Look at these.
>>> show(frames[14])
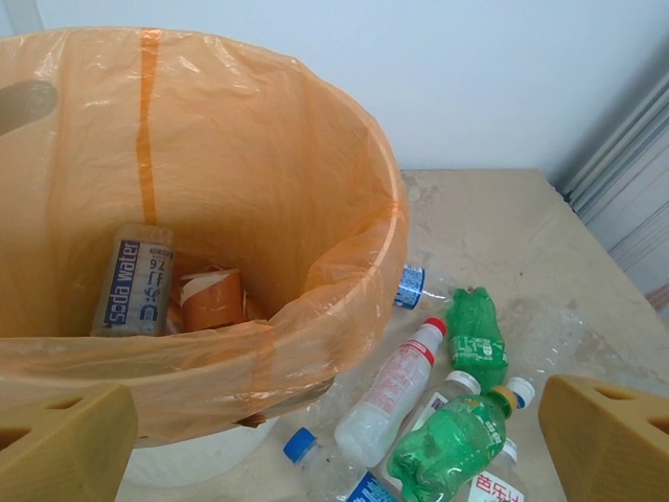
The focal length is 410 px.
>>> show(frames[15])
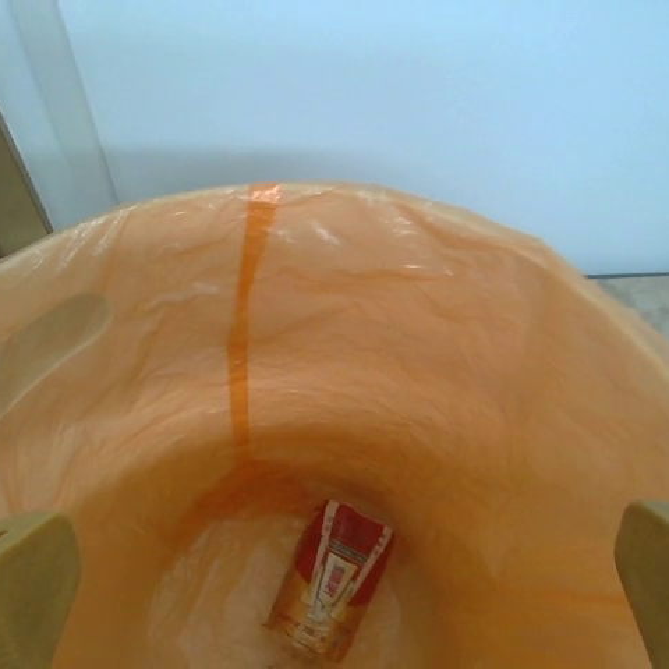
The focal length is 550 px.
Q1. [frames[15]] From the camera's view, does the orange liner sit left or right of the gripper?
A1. right

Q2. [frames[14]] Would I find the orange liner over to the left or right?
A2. left

